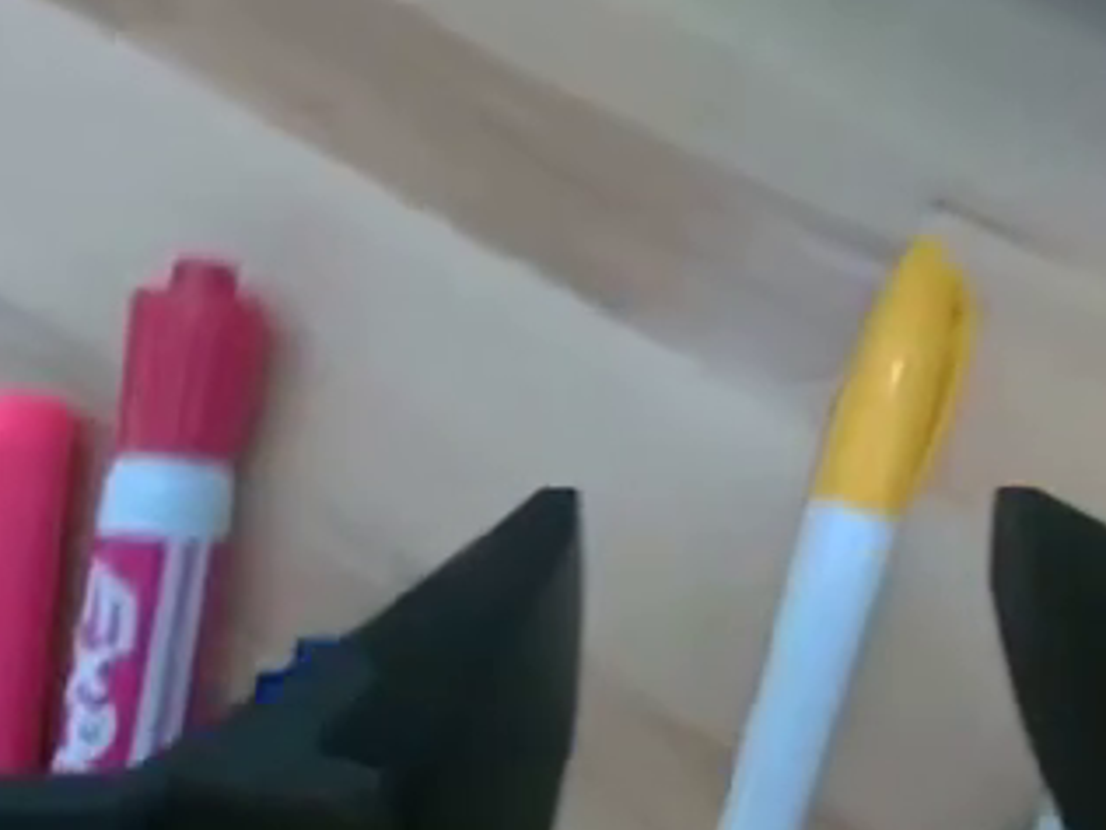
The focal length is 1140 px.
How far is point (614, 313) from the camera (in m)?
0.169
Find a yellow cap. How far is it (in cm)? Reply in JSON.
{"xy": [894, 393], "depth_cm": 15.5}
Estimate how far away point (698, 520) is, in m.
0.162
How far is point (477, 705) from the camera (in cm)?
7.0
